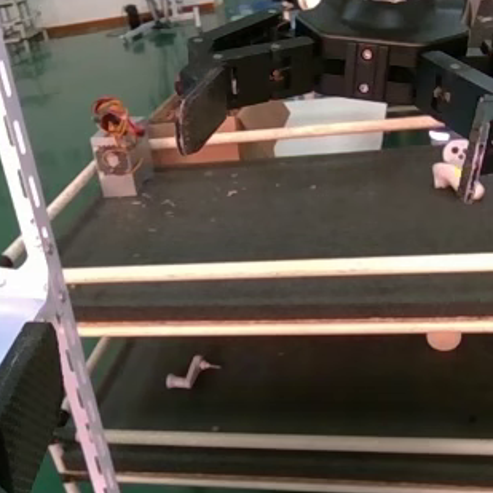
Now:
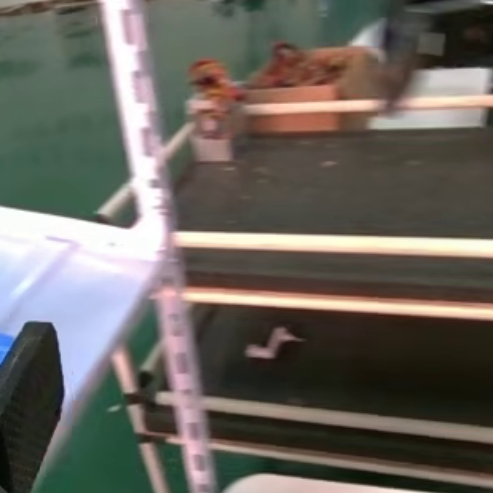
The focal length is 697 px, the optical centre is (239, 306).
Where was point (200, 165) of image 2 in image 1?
[106, 200]
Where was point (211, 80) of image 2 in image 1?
[112, 117]
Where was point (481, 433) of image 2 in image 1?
[394, 443]
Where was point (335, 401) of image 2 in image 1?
[255, 424]
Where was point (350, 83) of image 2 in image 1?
[249, 114]
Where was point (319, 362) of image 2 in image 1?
[237, 388]
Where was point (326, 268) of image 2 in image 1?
[231, 295]
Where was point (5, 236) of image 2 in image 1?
out of view
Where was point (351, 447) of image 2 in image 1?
[273, 468]
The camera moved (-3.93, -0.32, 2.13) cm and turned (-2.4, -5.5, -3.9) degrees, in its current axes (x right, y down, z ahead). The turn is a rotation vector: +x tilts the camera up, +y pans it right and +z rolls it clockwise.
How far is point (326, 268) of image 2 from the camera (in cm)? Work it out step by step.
Match in image 1: (231, 295)
Lens distortion: small
Corrected for the turn = (231, 295) rotated by (2.4, 5.5, 3.9) degrees = (300, 267)
Shift in x = 300 − 326 = -26 px
Pixels from centre = 300 − 239 = 61 px
Depth = (focal length × move right − pixels from centre × move ahead) / shift = (697 × (-3.93) − 61 × 2.13) / (-26) = (-2739.21 − 129.93) / (-26) = -2869.14 / (-26) = 110.4 cm
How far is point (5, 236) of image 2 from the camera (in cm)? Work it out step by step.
Match in image 1: out of view, so can't triangulate
Estimated depth ≈ 66.7 cm
